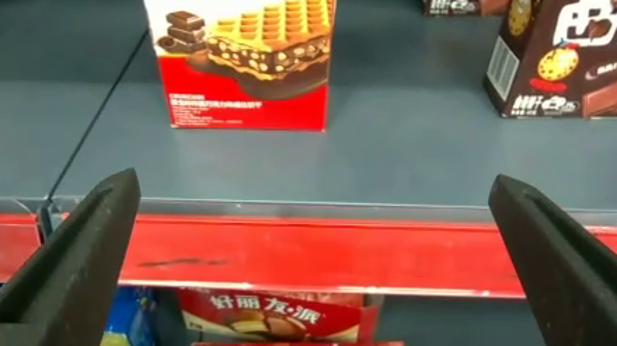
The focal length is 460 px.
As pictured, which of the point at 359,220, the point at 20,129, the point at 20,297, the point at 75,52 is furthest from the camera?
the point at 75,52

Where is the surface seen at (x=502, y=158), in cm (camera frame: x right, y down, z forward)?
(11.6, -0.8, 28.0)

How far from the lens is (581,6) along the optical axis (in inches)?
10.35

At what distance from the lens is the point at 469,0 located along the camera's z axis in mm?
436

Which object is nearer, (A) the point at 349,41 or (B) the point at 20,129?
(B) the point at 20,129

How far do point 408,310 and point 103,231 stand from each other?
0.63 metres

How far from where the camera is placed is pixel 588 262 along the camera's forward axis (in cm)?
9.4

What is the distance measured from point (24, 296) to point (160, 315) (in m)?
0.61

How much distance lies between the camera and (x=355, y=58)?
37.7 cm

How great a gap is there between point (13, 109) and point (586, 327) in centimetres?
34.6

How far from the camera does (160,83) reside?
338 mm

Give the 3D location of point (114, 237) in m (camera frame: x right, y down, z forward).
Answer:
(-0.045, 0.015, 0.103)

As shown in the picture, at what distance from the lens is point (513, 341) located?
0.64 m

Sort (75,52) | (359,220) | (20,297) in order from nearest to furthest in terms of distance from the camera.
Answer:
(20,297)
(359,220)
(75,52)

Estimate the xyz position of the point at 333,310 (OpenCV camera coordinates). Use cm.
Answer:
(3.0, 17.2, 56.5)

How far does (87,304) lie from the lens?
87 millimetres

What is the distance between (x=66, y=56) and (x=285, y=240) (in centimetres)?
25.6

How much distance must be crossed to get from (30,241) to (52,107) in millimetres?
112

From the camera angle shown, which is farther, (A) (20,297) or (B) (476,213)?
(B) (476,213)

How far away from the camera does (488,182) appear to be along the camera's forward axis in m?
0.26

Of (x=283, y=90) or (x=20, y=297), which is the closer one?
(x=20, y=297)

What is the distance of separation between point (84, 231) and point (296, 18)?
0.19m

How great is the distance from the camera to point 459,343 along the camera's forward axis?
63.3 centimetres
